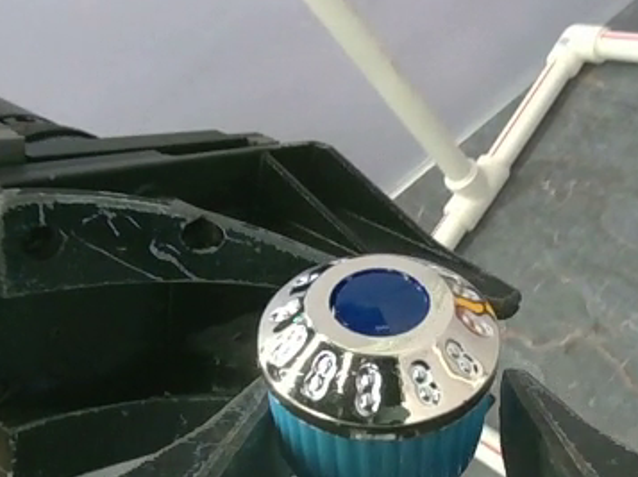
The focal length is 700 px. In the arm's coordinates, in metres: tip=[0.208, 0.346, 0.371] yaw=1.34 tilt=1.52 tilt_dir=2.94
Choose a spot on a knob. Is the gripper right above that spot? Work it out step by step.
Knob: pixel (381, 345)
Spot straight below the gripper: (398, 383)
Error right in the picture ~ 0.015 m (measured parallel to the ground, though from here the point appears left of the landing spot)
Error up in the picture ~ -0.012 m (measured parallel to the ground, though from here the point appears above the landing spot)
Picture right, in the arm's axes = (cos(yaw), sin(yaw)) = (cos(1.34), sin(1.34)) = (0.229, 0.973)
Picture up, in the arm's axes = (-sin(yaw), cos(yaw)) = (-0.973, 0.229)
Move = error right * picture right + error up * picture up = 0.015 * (0.229, 0.973) + (-0.012) * (-0.973, 0.229) = (0.015, 0.012) m
Target = tip + move = (0.208, 0.346) + (0.015, 0.012) = (0.223, 0.358) m
Distance to move = sqrt(0.015**2 + 0.012**2) = 0.019 m
Lined up (within 0.02 m)? 0.019 < 0.02, so yes
